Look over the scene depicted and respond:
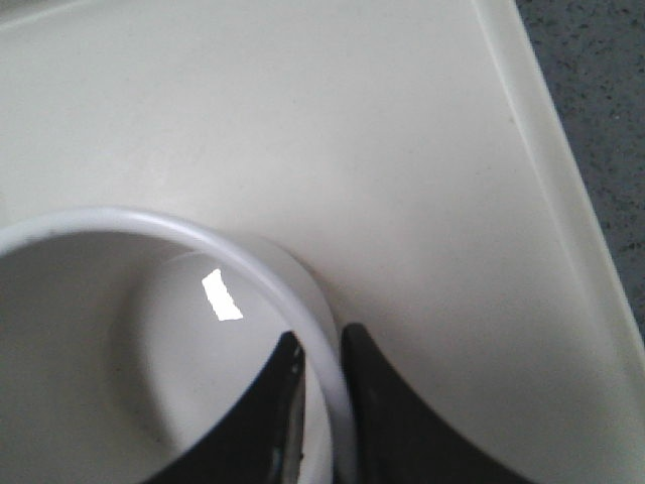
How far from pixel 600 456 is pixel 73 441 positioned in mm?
177

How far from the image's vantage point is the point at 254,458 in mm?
67

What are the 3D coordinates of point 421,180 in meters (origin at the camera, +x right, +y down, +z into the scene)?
(0.038, -0.019, 0.187)

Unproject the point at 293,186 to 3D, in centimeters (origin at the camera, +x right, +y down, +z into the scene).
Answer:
(-1.0, -1.7, 18.6)

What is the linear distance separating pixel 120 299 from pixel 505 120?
0.499 feet

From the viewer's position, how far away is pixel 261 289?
0.092 metres

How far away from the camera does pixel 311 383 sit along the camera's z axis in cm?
13.6

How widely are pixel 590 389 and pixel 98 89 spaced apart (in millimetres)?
212

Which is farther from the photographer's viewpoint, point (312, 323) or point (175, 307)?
point (175, 307)

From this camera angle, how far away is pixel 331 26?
0.190 m

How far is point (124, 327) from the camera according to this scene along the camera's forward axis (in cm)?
17.2

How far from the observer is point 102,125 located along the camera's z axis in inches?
7.35

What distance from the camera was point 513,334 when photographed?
183 millimetres

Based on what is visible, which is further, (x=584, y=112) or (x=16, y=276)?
(x=584, y=112)

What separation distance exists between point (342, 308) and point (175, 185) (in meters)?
0.077

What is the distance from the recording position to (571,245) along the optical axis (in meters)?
0.184

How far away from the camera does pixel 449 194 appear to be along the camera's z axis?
0.611ft

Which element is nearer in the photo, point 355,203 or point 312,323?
point 312,323

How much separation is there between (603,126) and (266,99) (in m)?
0.128

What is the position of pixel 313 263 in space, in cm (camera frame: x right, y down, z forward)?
(-0.2, 1.2, 18.4)

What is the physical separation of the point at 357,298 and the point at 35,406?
105 mm
